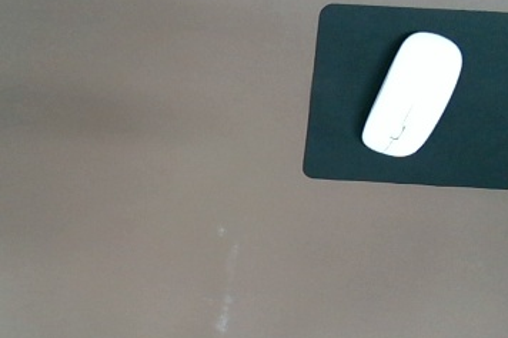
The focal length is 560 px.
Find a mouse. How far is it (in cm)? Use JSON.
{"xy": [420, 83], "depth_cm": 46.7}
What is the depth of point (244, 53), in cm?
48.8
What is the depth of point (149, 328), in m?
0.629
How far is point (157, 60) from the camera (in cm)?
49.6
